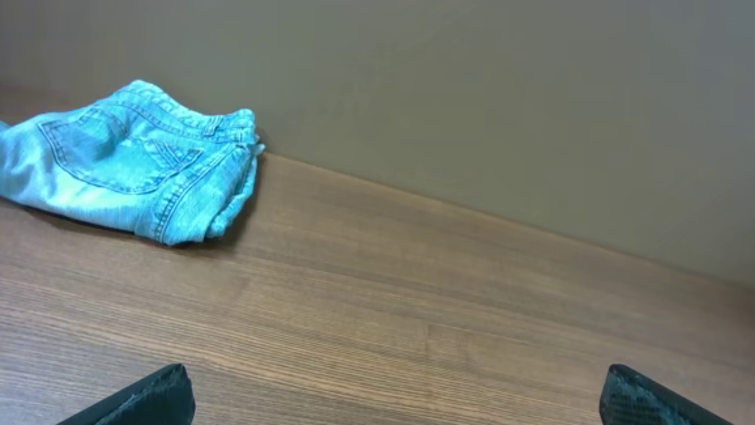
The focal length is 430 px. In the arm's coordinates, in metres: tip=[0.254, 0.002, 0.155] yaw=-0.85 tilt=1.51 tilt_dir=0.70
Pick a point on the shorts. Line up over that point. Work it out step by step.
Shorts: pixel (132, 161)
Where the gripper would land: below the picture
Gap right in the picture ≈ -0.242 m
Gap up in the picture ≈ 0.341 m
Picture right, in the arm's axes = (cos(yaw), sin(yaw)) = (cos(-0.85), sin(-0.85)) = (0.660, -0.751)
Picture up, in the arm's axes = (-sin(yaw), cos(yaw)) = (0.751, 0.660)
Move = gap right × picture right + gap up × picture up = -0.242 × (0.660, -0.751) + 0.341 × (0.751, 0.660) = (0.096, 0.407) m
Goal = tip + move = (0.254, 0.002) + (0.096, 0.407) = (0.350, 0.409) m
Length of the move = √(0.096² + 0.407²) = 0.418 m
Lined up already (within 0.02 m)? 0.418 ≥ 0.02, so no
